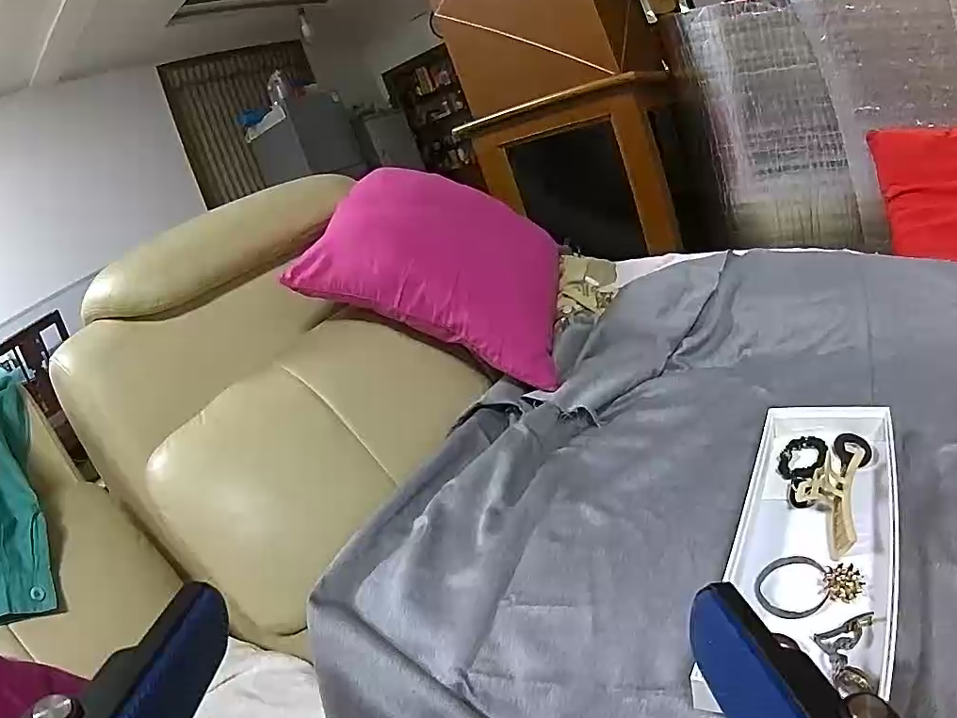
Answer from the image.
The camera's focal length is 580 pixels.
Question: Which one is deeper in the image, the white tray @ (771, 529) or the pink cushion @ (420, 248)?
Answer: The pink cushion is deeper.

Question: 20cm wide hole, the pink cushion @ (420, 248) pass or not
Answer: No

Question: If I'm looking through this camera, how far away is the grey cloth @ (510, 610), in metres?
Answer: Its depth is about 0.524m.

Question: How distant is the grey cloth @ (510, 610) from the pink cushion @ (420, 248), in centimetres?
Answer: ~49.4cm

